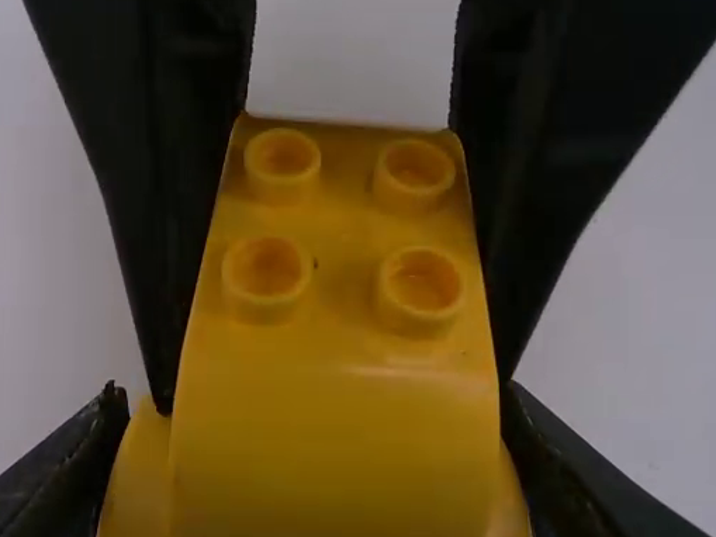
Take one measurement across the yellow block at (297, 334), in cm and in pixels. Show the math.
Physical span ≈ 3.3 cm
Endpoints: (187, 334), (488, 334)
Span in pixels = 488 − 187 = 301 px
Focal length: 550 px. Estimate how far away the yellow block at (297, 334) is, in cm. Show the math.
Depth = focal length × physical span / span in pixels = 550 × 3.3 / 301 = 6.0 cm
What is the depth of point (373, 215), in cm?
6.9
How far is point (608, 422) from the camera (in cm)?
11.0
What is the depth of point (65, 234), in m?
0.134
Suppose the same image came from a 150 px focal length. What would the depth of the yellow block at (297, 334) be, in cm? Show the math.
Depth = focal length × physical span / span in pixels = 150 × 3.3 / 301 = 1.6 cm
